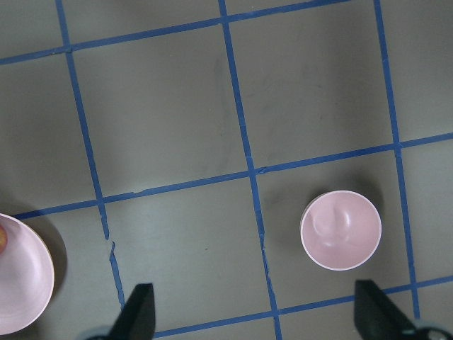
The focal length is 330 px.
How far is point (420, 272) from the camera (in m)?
0.55
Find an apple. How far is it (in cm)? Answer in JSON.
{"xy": [3, 237], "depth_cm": 50.5}
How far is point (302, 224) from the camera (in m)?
0.49
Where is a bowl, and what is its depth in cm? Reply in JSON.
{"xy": [340, 222], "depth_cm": 53.3}
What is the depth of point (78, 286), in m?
0.53
